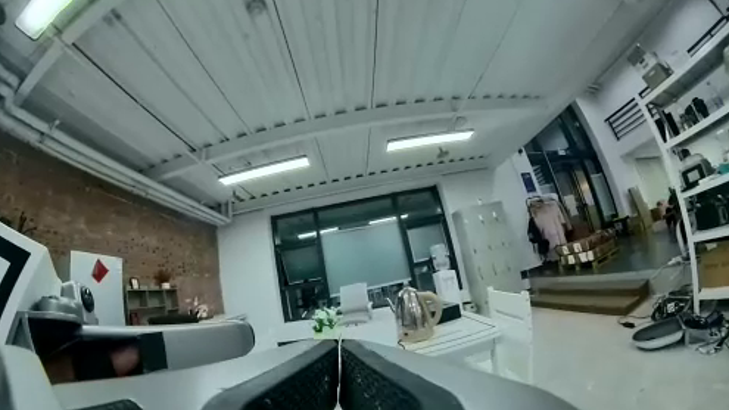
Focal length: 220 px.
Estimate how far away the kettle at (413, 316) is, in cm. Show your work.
True span: about 17.7 cm
Edge pixels: (393, 310), (436, 323)
Span in the image = sqrt((436 - 393)^2 + (323 - 310)^2) = 45 px
Depth = focal length * true span / span in the image = 220 * 17.7 / 45 = 86.5 cm
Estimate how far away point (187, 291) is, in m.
3.100
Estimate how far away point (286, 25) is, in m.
1.284
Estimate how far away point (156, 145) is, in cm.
213.4
